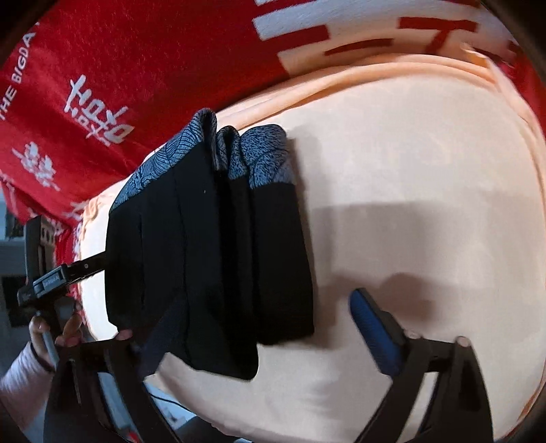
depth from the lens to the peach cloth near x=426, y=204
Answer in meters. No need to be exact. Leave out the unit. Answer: 0.12
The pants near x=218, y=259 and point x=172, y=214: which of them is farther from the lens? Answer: point x=172, y=214
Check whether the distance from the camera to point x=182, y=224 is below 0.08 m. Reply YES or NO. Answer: NO
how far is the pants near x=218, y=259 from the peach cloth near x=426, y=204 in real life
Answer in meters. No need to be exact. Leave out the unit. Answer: 0.15
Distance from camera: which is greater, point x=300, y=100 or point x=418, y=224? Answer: point x=300, y=100
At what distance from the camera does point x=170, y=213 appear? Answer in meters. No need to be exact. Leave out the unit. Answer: 0.14
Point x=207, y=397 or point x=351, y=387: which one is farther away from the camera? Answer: point x=207, y=397
